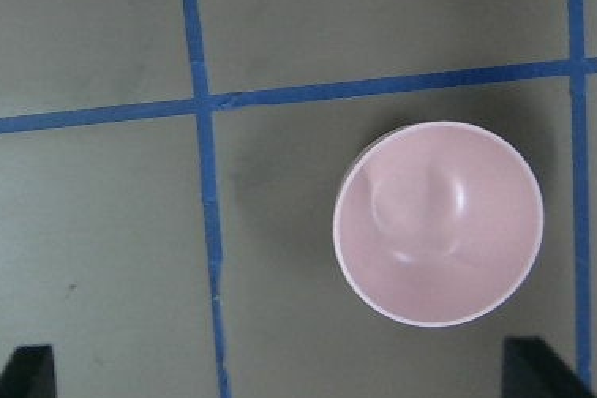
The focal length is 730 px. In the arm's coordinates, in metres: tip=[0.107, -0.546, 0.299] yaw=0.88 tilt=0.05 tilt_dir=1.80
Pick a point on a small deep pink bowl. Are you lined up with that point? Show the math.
Small deep pink bowl: pixel (439, 202)
Spot straight below the gripper: (228, 155)
Gap right in the picture ≈ 0.135 m
Gap up in the picture ≈ -0.034 m
Picture right, in the arm's axes = (cos(yaw), sin(yaw)) = (cos(0.88), sin(0.88)) = (0.637, 0.771)
Picture up, in the arm's axes = (-sin(yaw), cos(yaw)) = (-0.771, 0.637)
Move = gap right × picture right + gap up × picture up = 0.135 × (0.637, 0.771) + (-0.034) × (-0.771, 0.637) = (0.112, 0.082) m
Goal = tip + move = (0.107, -0.546) + (0.112, 0.082) = (0.219, -0.464) m
Distance to move = √(0.112² + 0.082²) = 0.139 m
Lined up (within 0.02 m)? 0.139 ≥ 0.02, so no
